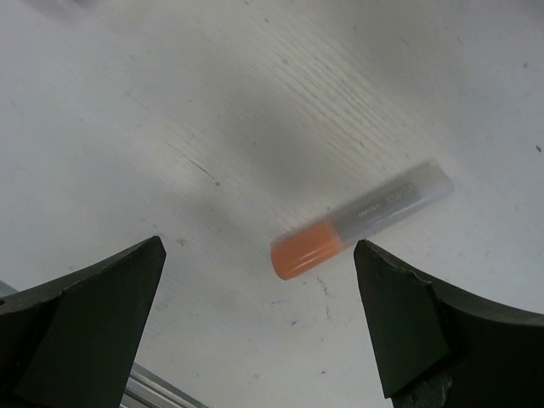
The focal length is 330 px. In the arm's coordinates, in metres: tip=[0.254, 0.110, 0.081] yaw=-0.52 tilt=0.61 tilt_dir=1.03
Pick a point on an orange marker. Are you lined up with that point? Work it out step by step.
Orange marker: pixel (426, 183)
Where the gripper would land, going straight down: (261, 206)
Gap right in the image ≈ 0.104 m
Gap up in the image ≈ 0.016 m
Image right, in the arm's axes = (cos(yaw), sin(yaw)) = (cos(-0.52), sin(-0.52)) = (0.868, -0.497)
Image up, in the arm's axes = (-sin(yaw), cos(yaw)) = (0.497, 0.868)
Move = gap right × image right + gap up × image up = 0.104 × (0.868, -0.497) + 0.016 × (0.497, 0.868) = (0.098, -0.038) m
Goal = tip + move = (0.254, 0.110) + (0.098, -0.038) = (0.352, 0.072) m
Distance to move = √(0.098² + (-0.038)²) = 0.105 m
Lined up (within 0.02 m)? 0.105 ≥ 0.02, so no
